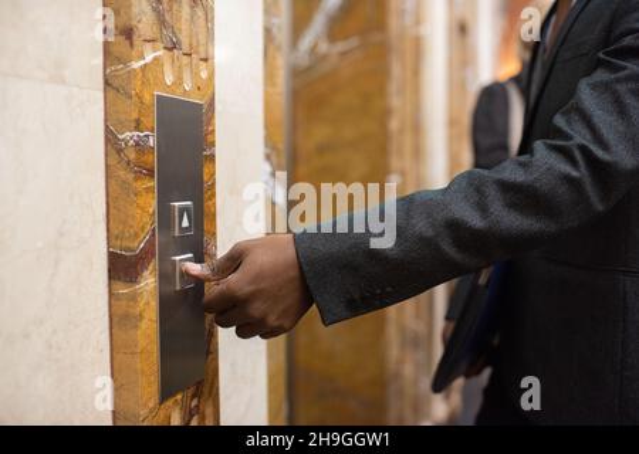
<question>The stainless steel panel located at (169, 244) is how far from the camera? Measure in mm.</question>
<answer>~1030 millimeters</answer>
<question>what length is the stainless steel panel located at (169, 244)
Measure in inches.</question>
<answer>~11.8 inches</answer>
